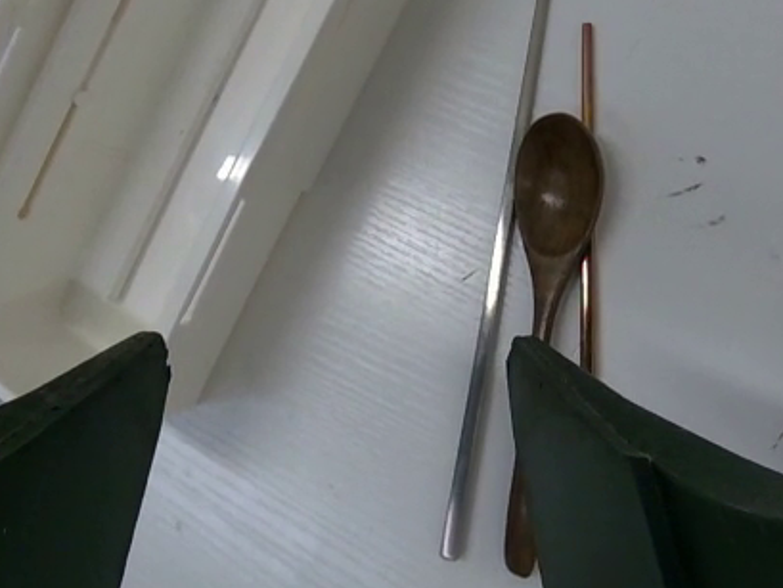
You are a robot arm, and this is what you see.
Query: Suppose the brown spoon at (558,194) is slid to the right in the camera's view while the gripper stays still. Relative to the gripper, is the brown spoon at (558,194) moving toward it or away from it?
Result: Away from it.
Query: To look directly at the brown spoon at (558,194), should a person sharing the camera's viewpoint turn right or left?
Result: Right.
